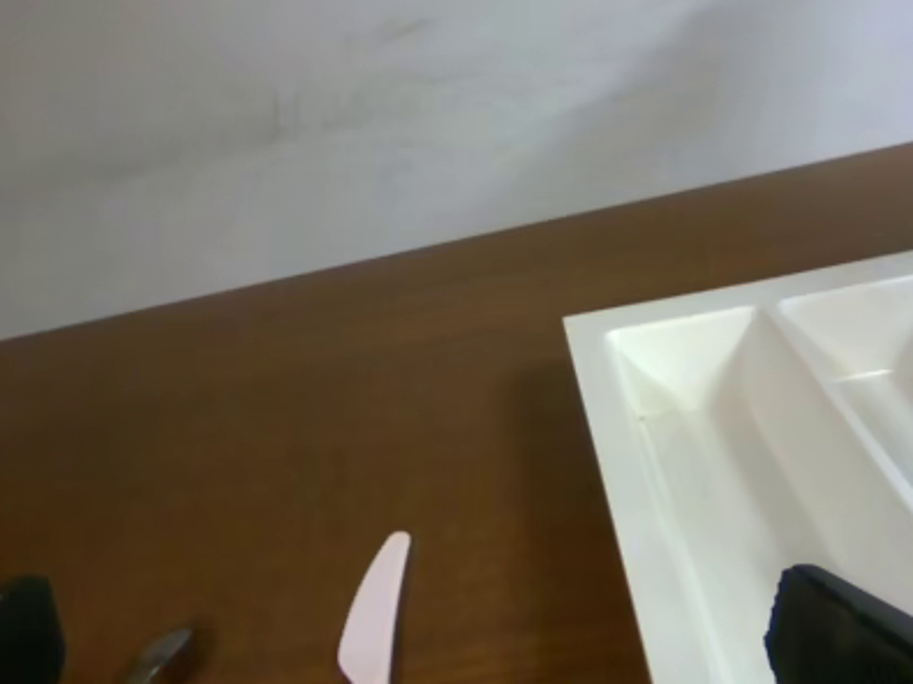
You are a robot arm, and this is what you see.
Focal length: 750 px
If a pointer landed on the pale plastic knife at (364, 655) when it was meant for the thin metal utensil at (165, 645), which direction would correct it, left or right?
=> Left.
In a horizontally mirrored copy of this shot, the thin metal utensil at (165, 645) sits on which side of the pale plastic knife at (364, 655), left or right?
=> Right.
